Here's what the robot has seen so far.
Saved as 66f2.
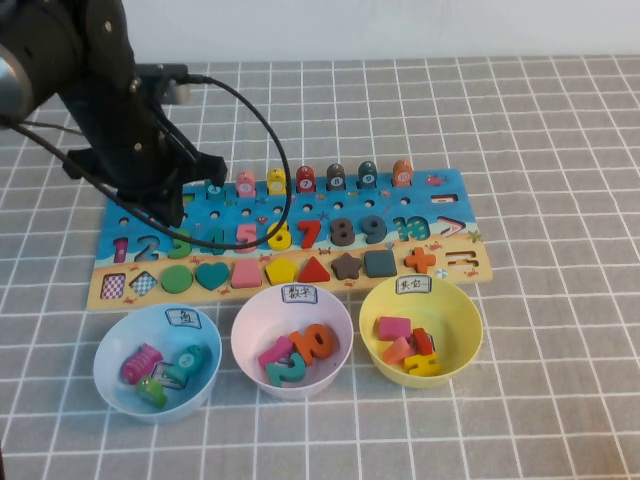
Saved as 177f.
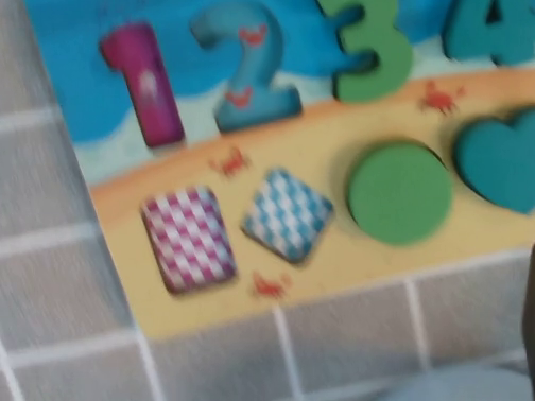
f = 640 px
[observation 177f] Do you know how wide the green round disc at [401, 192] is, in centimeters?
3.4 centimeters.
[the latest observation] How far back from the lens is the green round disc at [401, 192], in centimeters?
20.5 centimeters.
